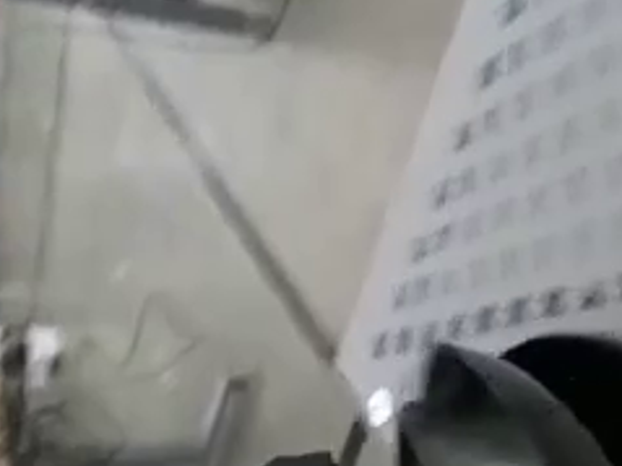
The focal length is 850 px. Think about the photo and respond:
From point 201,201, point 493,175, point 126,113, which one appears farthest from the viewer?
point 126,113

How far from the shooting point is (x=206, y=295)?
297.8 cm

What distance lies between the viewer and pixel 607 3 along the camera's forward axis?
0.167 meters

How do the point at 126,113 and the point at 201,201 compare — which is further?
the point at 126,113

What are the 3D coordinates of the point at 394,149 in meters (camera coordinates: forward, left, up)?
(2.020, -0.203, 0.194)

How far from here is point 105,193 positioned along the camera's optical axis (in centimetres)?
396.3

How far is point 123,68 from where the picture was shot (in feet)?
12.370

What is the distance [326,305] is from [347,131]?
1.508 feet

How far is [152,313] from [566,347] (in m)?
3.373

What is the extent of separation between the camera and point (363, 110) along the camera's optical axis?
2.145 m

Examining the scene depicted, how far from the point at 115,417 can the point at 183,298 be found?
950mm

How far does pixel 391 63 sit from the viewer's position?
6.706ft

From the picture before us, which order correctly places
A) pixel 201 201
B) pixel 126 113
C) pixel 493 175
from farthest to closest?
pixel 126 113, pixel 201 201, pixel 493 175

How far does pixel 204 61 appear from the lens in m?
3.058

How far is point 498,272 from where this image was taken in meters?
0.193

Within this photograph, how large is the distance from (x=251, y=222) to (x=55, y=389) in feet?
7.205

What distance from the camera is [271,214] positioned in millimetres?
2567

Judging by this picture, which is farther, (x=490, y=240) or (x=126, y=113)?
(x=126, y=113)

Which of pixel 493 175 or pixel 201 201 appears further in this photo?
pixel 201 201

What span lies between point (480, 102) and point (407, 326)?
62mm

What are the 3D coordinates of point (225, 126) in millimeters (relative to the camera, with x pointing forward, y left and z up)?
(2893, 274, 346)

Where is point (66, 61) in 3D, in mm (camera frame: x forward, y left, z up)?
(4530, 1217, 854)

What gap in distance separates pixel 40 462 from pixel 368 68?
5.050 feet
